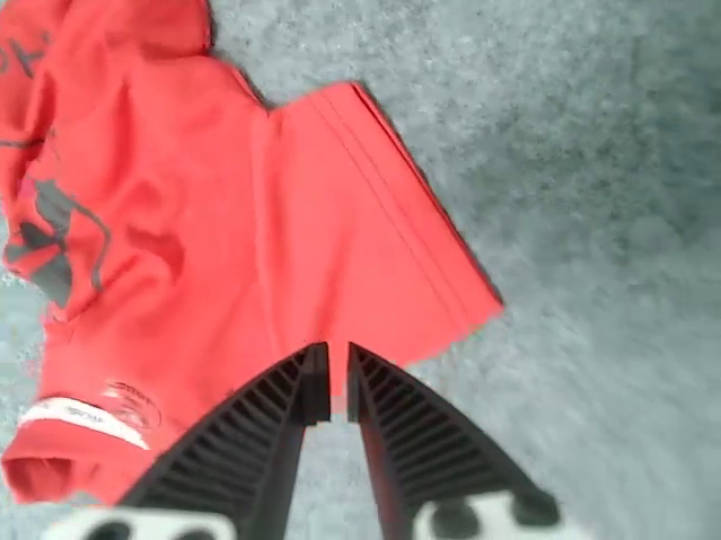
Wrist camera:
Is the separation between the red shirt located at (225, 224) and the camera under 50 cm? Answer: yes
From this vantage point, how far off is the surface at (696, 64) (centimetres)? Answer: ~15.4 cm
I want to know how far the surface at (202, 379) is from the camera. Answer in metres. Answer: ~0.230 m
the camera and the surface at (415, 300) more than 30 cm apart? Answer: no
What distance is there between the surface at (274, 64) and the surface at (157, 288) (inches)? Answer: ~4.5 in
